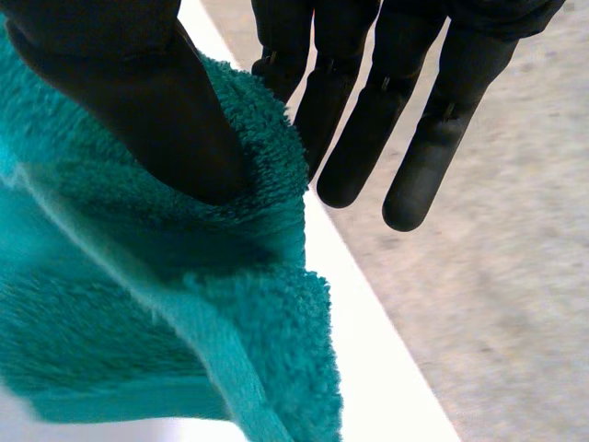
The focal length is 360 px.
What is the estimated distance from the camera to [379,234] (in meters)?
0.585

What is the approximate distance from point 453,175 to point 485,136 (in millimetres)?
65

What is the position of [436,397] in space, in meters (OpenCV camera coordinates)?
(0.227, 0.280, 0.561)

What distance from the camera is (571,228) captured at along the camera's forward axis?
447mm

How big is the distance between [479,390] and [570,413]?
0.104 meters

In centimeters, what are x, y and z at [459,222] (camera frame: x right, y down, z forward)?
(24.2, 0.6, 51.9)

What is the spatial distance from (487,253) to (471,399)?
22.2 centimetres

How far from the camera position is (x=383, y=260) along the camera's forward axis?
1.930 feet

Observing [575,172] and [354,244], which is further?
[354,244]

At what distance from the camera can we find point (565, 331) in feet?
1.519

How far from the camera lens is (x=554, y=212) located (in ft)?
1.493

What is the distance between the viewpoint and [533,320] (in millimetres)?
482

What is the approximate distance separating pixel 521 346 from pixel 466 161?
26.5cm

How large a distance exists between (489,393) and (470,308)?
0.125m

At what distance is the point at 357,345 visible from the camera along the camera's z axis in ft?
1.601

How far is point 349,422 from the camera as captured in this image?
0.406 metres

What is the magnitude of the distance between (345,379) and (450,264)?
23.2 cm

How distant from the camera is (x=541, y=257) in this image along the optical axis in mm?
468

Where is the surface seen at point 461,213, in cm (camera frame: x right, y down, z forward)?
(24.3, -0.7, 51.6)

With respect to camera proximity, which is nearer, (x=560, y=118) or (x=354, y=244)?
(x=560, y=118)
